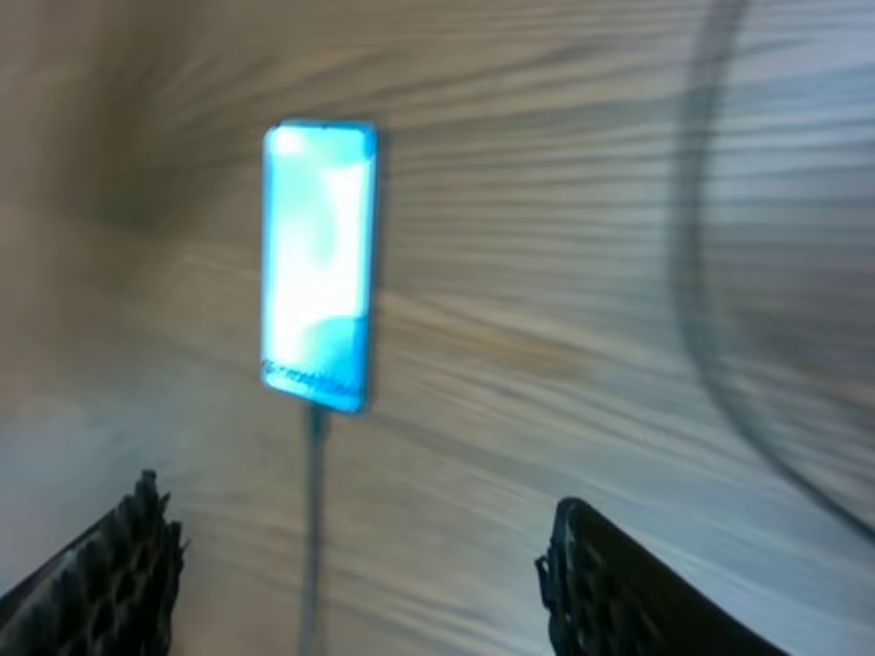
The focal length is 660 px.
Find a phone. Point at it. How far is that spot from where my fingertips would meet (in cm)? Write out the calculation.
Where the fingertips would meet: pixel (372, 529), depth ≈ 9.5 cm
Phone: pixel (319, 155), depth ≈ 35.8 cm
Forward = object depth - fingertip depth = 35.8 - 9.5 = 26.3 cm
Right of the fingertips ≈ -2.9 cm
Down from the fingertips ≈ -10.6 cm
Distance = sqrt(forward^2 + right^2 + down^2) = sqrt(26.3^2 + (-2.9)^2 + (-10.6)^2) = 28.5 cm
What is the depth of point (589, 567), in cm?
7.9
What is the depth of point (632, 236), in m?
0.276
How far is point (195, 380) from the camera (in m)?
0.460
